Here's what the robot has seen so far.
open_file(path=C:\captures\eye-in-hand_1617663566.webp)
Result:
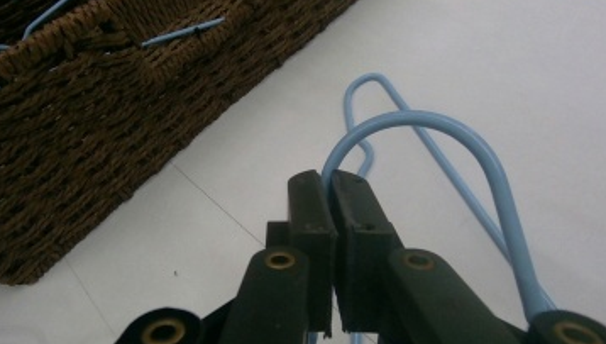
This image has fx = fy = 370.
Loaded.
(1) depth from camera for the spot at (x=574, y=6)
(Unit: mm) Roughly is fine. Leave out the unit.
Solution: 273
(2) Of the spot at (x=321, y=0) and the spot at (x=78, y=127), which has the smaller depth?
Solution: spot at (x=78, y=127)
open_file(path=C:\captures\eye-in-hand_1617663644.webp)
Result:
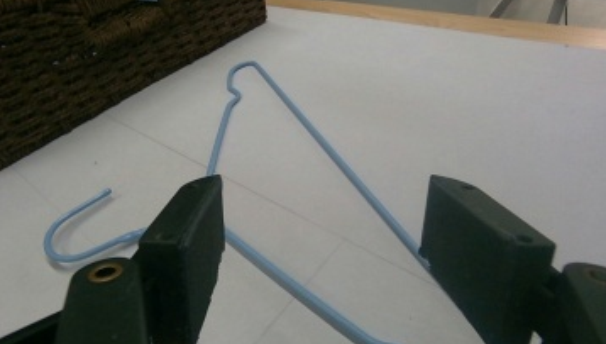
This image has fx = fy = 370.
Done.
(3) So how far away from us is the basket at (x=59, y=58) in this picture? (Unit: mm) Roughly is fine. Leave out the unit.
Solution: 313
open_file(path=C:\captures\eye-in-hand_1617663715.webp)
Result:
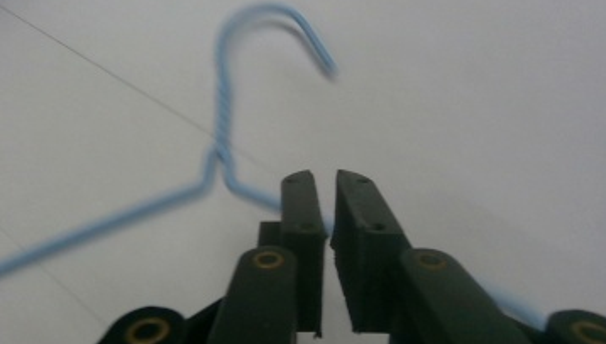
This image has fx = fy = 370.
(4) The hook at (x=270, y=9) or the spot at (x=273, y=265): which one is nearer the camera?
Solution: spot at (x=273, y=265)
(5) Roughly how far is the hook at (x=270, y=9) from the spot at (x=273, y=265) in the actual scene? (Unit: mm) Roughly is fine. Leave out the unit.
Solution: 179
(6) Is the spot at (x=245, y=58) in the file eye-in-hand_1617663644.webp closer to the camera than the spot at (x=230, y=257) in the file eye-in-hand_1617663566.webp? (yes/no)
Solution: No.
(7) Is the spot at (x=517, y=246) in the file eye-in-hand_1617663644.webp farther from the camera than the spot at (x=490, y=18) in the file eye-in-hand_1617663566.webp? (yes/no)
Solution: No.
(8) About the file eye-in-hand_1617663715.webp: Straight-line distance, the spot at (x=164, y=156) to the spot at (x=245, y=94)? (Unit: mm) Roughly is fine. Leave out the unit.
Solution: 51
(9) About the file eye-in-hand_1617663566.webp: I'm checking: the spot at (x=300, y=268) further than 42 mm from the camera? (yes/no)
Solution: Yes.
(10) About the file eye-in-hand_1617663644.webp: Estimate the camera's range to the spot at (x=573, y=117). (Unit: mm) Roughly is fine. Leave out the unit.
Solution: 272
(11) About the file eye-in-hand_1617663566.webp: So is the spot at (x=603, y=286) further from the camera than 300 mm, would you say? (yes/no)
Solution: No.
